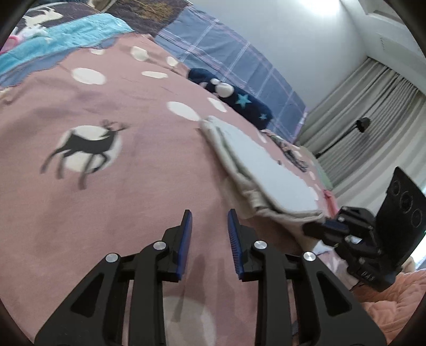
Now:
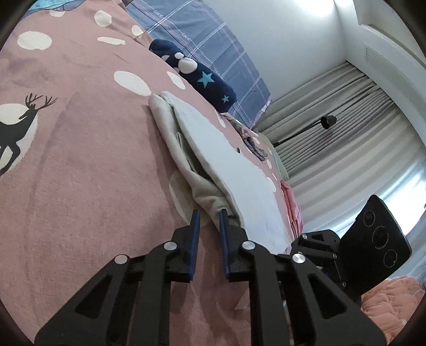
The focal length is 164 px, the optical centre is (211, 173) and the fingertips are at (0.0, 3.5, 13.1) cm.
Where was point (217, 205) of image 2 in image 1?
[254, 198]
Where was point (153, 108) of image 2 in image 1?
[204, 130]
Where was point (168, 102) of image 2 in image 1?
[214, 124]
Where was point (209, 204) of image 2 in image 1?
[249, 197]
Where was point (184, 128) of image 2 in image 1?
[228, 143]
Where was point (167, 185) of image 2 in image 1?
[221, 186]
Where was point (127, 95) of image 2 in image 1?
[182, 120]
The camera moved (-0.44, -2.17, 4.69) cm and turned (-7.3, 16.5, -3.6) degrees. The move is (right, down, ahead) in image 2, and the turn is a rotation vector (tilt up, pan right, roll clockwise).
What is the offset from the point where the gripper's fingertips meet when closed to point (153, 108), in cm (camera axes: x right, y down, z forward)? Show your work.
In image 1: (204, 130)
Lens distortion: too large to triangulate
Estimated depth ≈ 18.0 cm
Right of the camera ≈ -7.1 cm
Down from the camera ≈ -7.8 cm
Offset = (right, down, depth) − fingertips = (-7.1, -7.8, 18.0) − (0.0, 3.5, 13.1) = (-7.1, -11.3, 4.9) cm
Is that point where the fingertips would close? no
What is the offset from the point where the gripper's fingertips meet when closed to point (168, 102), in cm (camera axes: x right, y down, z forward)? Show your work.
In image 1: (214, 124)
Lens distortion: small
With the camera's turn undone = (214, 124) rotated by (7.3, -16.5, 3.6) degrees = (169, 97)
Parallax in y = 97 − 102 = -5 px, too small to triangulate
Estimated depth ≈ 20.8 cm
Right of the camera ≈ -6.0 cm
Down from the camera ≈ -9.9 cm
Offset = (right, down, depth) − fingertips = (-6.0, -9.9, 20.8) − (0.0, 3.5, 13.1) = (-6.0, -13.4, 7.7) cm
Is that point where the fingertips would close? no
